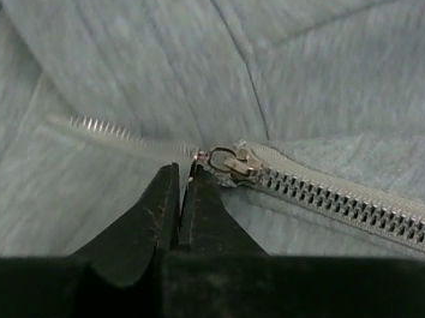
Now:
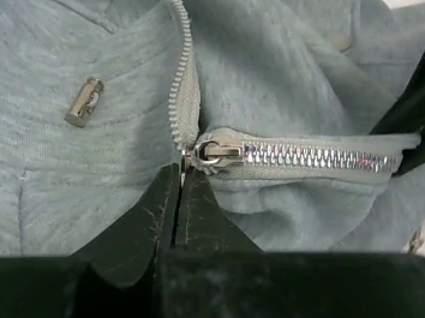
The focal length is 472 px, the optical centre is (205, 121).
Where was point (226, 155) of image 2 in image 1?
moved
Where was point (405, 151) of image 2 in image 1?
out of view
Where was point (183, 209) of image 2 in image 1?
on the gripper
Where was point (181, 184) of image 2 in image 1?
on the gripper
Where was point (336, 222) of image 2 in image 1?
out of view
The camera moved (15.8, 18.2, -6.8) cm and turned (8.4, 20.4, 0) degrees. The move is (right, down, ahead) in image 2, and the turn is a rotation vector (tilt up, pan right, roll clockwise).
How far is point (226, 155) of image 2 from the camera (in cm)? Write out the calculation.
Same point in image 1: it moved, so can't triangulate
Estimated depth ~ 16.0 cm
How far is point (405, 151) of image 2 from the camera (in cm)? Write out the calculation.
Same point in image 1: out of view, so can't triangulate
Estimated depth ~ 18.7 cm
